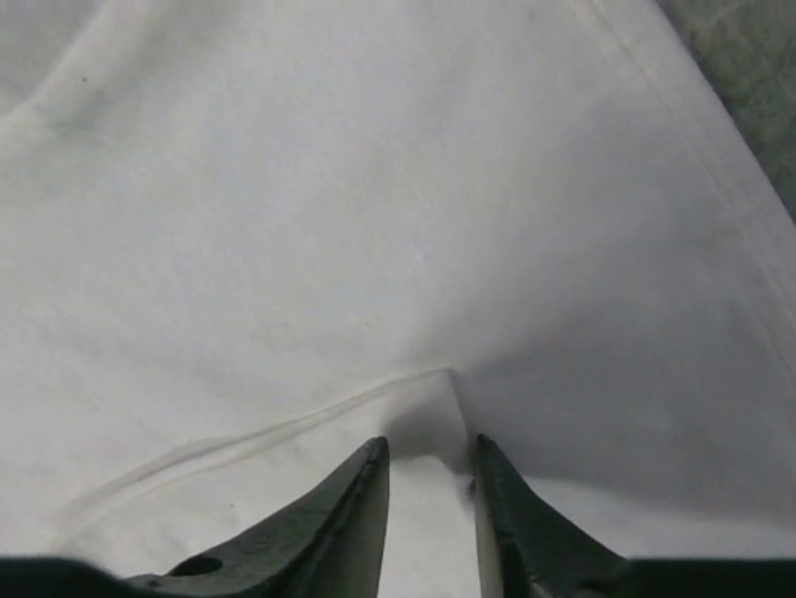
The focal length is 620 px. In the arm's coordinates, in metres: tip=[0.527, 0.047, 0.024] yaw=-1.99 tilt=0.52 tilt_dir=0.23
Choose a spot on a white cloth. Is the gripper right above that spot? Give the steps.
White cloth: at (465, 216)
Where the gripper would land: (436, 443)
Gap right in the picture: about 0.007 m
Gap up in the picture: about 0.057 m
Picture right, in the arm's axes = (cos(yaw), sin(yaw)) = (cos(-1.99), sin(-1.99)) = (-0.407, -0.913)
Picture up, in the arm's axes = (-sin(yaw), cos(yaw)) = (0.913, -0.407)
Move = gap right * picture right + gap up * picture up = 0.007 * (-0.407, -0.913) + 0.057 * (0.913, -0.407) = (0.049, -0.030) m
New position = tip + move = (0.527, 0.047) + (0.049, -0.030) = (0.576, 0.017) m
Length of the move = sqrt(0.049^2 + (-0.030)^2) = 0.057 m
Lined up (within 0.02 m)? 0.057 >= 0.02, so no
